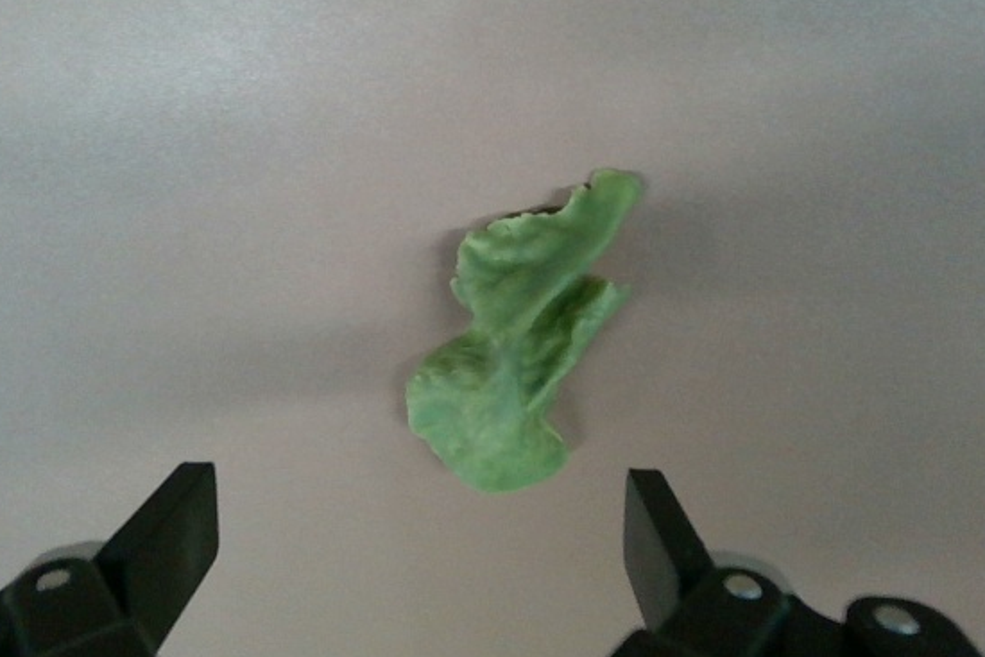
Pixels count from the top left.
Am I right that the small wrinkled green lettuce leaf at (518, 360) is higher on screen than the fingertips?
yes

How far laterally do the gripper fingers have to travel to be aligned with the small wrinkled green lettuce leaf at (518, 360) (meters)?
right by 0.028

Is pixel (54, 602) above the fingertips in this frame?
no

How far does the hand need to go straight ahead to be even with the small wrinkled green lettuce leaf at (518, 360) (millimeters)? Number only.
76

